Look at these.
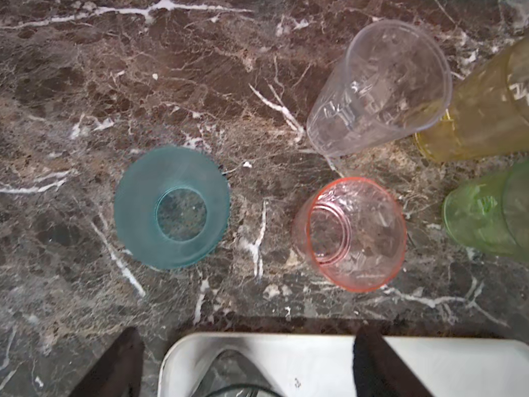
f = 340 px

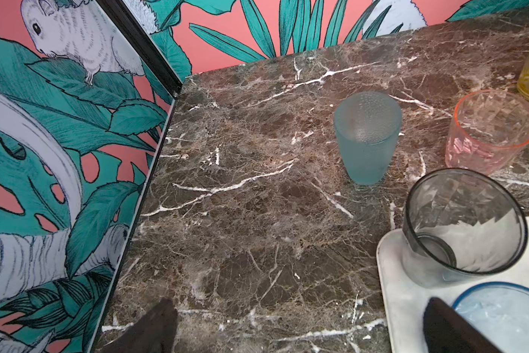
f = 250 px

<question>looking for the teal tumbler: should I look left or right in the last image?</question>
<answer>Right.</answer>
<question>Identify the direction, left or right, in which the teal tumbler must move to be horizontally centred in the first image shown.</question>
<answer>Right.</answer>
